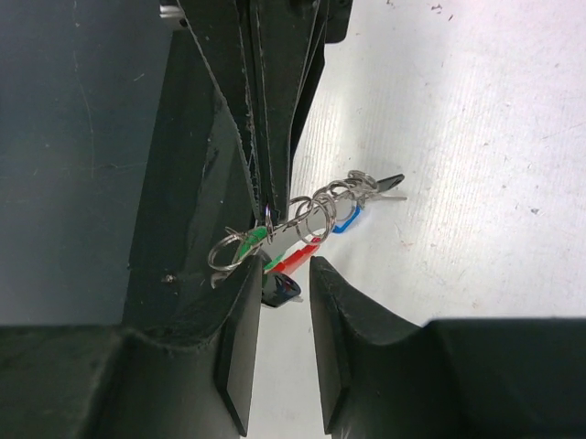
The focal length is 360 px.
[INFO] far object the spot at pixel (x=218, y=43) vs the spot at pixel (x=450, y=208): the spot at pixel (x=450, y=208)
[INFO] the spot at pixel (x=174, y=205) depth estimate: 38.8 centimeters
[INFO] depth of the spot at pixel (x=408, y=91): 32.8 centimeters
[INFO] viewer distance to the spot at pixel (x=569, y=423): 2.9 centimeters
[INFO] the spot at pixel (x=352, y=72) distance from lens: 34.3 centimeters
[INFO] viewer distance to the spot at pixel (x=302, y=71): 11.0 centimeters
